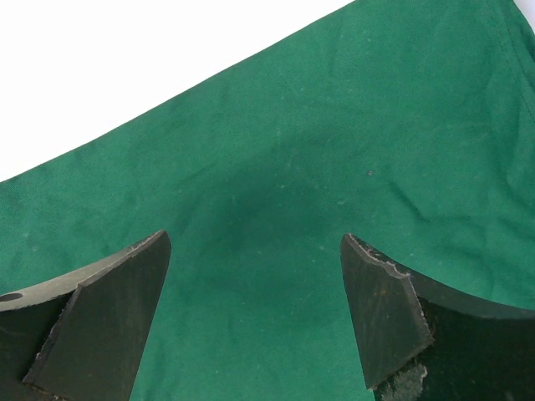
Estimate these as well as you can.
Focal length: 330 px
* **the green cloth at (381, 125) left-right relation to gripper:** right
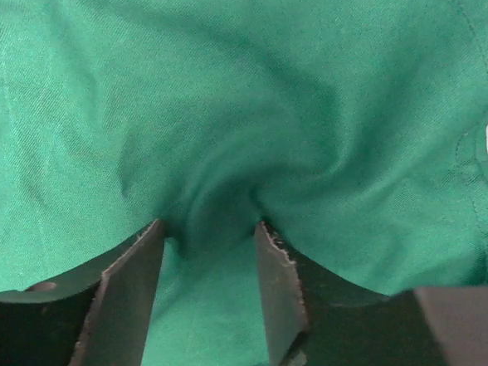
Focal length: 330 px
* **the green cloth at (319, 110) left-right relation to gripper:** right
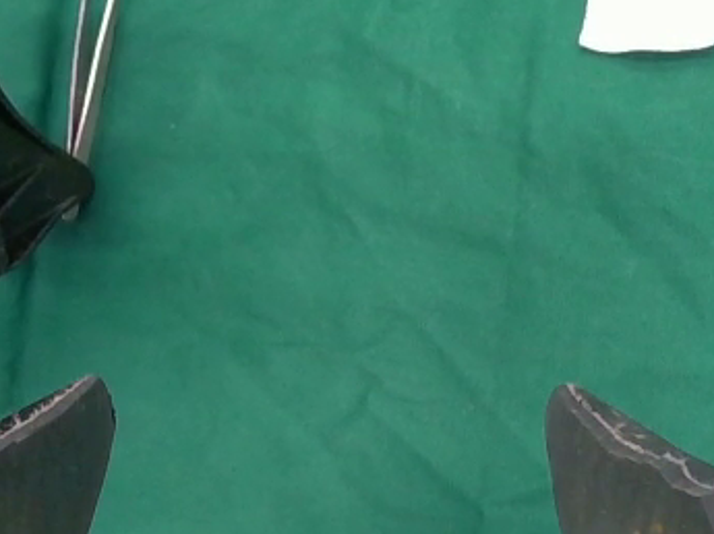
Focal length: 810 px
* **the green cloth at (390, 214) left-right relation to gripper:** right
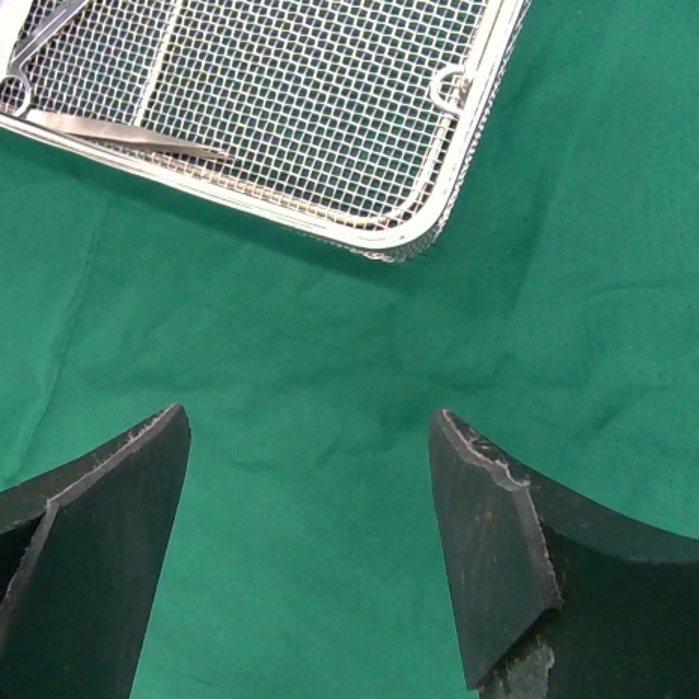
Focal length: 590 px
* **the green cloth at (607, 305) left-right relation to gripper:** right
